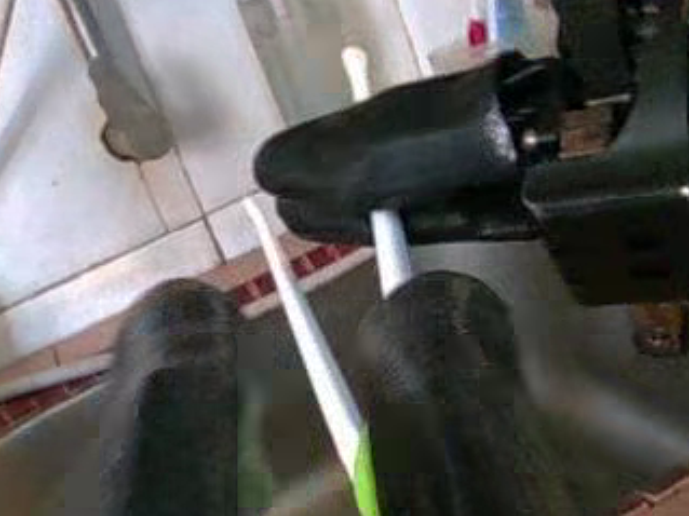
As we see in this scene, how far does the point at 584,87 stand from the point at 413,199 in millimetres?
44

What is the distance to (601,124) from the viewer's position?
0.17m

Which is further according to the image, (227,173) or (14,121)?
(227,173)

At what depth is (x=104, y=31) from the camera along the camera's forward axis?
56.4 cm

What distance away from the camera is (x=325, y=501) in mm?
564

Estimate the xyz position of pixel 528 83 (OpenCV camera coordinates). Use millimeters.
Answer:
(35, -34, 179)

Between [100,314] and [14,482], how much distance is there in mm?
146

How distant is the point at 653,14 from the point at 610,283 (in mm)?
50

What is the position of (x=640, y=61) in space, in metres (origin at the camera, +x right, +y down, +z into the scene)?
(0.052, -0.035, 0.163)

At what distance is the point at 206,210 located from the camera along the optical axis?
616mm

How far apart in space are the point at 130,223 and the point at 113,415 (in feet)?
1.76

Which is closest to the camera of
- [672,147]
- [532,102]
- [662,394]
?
[672,147]

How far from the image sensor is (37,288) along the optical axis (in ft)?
1.89

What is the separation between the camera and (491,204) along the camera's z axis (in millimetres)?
193

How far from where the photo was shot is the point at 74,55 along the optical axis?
0.56m

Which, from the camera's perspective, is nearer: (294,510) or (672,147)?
(672,147)

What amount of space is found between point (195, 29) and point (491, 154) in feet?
1.50

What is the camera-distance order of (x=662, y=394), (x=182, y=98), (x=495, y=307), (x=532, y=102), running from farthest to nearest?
(x=182, y=98), (x=662, y=394), (x=532, y=102), (x=495, y=307)

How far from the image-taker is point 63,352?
56.1 centimetres

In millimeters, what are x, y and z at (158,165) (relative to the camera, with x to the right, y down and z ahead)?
(-130, -64, 598)

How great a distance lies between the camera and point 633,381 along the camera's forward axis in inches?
20.64

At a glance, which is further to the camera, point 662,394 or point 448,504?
point 662,394

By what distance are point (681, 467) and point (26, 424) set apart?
37.3 cm
